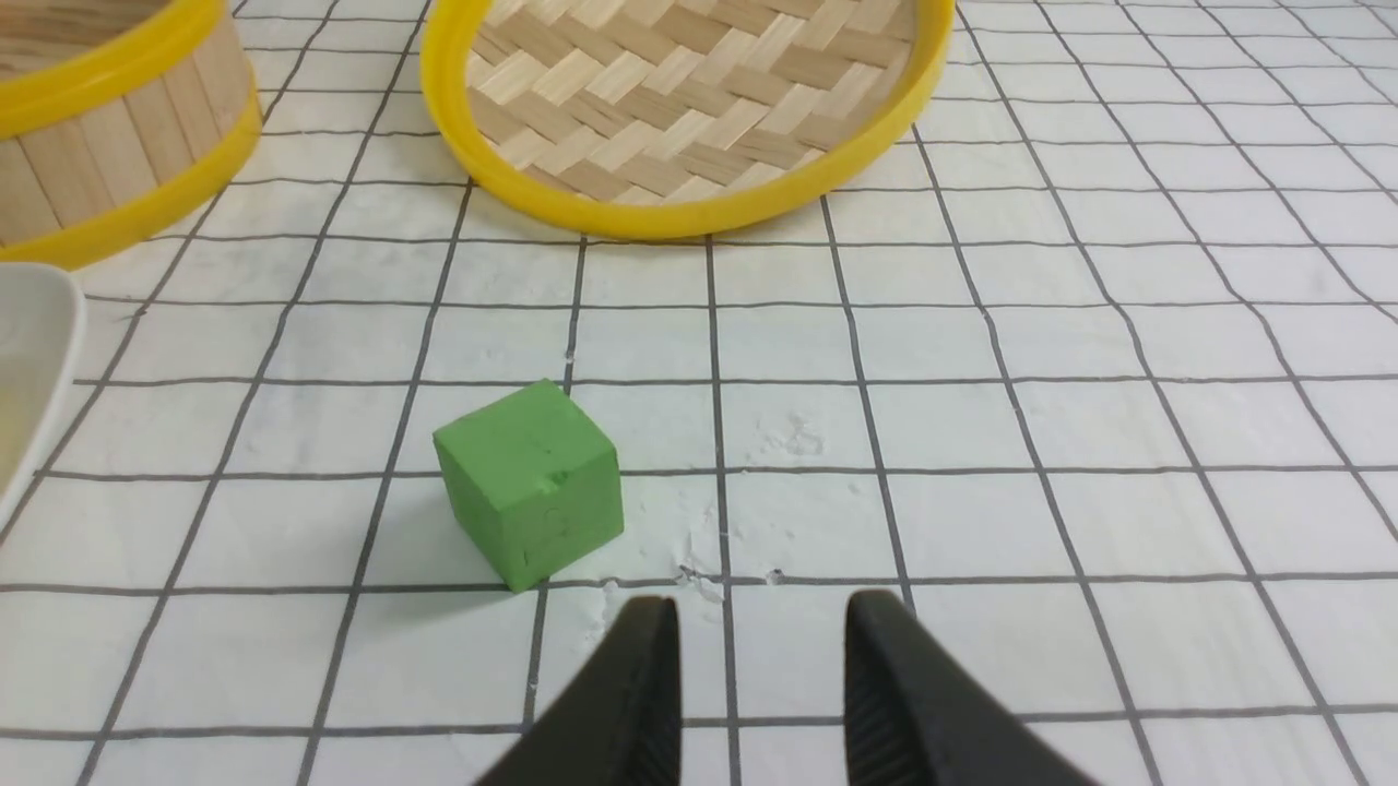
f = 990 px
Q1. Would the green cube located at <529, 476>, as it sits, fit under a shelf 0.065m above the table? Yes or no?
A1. yes

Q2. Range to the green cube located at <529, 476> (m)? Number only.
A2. 0.241

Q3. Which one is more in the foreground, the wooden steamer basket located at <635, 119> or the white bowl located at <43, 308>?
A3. white bowl

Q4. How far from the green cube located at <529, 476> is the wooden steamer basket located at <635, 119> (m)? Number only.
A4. 0.216

